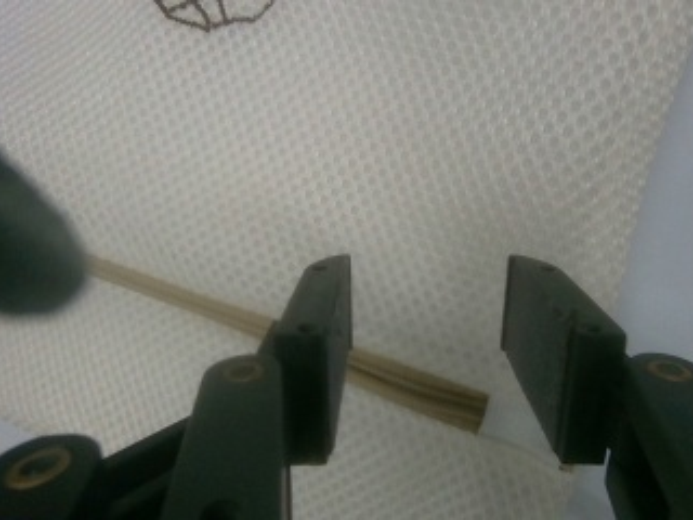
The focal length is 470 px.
**Question:** Tell me how far into the scene the point at (x=198, y=68) sits, measured from the camera. In centimeters, please. Reply in plain English.
**Answer:** Relative to the camera, the point at (x=198, y=68) sits at a depth of 15.8 cm.

**Question:** How far apart, point to point, are the point at (x=349, y=122) and the point at (x=629, y=313) (centimeters)? Reply in plain English.
**Answer:** The segment joining the point at (x=349, y=122) and the point at (x=629, y=313) has a length of 9.6 cm.

**Question:** What's the camera's distance to the point at (x=310, y=139) (centimeters)? Reply in plain English.
**Answer:** The estimated depth of the point at (x=310, y=139) from the camera is 14.7 cm.

**Question:** How far is the point at (x=341, y=232) located from the point at (x=310, y=139) (centimeters)? Reply in plain English.
**Answer:** The segment joining the point at (x=341, y=232) and the point at (x=310, y=139) has a length of 3.0 cm.

**Question:** How far off is the point at (x=685, y=386) from whoever took this picture (centimeters)? Reply in plain English.
**Answer:** In this image, the depth of the point at (x=685, y=386) is roughly 5.9 cm.

**Question:** Which is the far one, the point at (x=629, y=313) or the point at (x=204, y=83)? Reply in plain English.
**Answer:** Comparing the point at (x=629, y=313) with the point at (x=204, y=83), the object at greater depth is the point at (x=204, y=83).

**Question:** Need depth of the point at (x=349, y=122) from the camera. In centimeters, please. Reply in plain English.
**Answer:** The camera sees the point at (x=349, y=122) at a depth of 14.2 cm.

**Question:** Along the viewing direction, how far away is the point at (x=341, y=232) (centimeters)? Reply in plain English.
**Answer:** Relative to the camera, the point at (x=341, y=232) sits at a depth of 14.5 cm.

